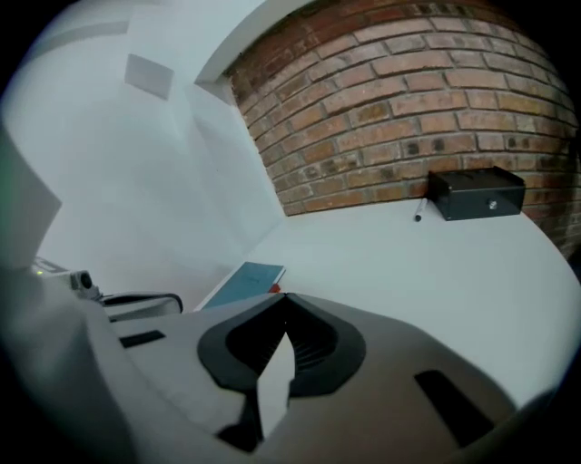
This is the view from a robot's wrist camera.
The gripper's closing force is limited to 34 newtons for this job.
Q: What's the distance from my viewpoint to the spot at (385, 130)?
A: 28.1 cm
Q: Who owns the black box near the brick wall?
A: Can't tell from the photo.
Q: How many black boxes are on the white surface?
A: There is one black box on the white surface.
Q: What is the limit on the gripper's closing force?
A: The closing force is limited to 34 newtons.
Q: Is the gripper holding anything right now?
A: No, the gripper does not appear to be holding anything.
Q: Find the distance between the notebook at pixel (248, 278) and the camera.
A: 30.8 cm
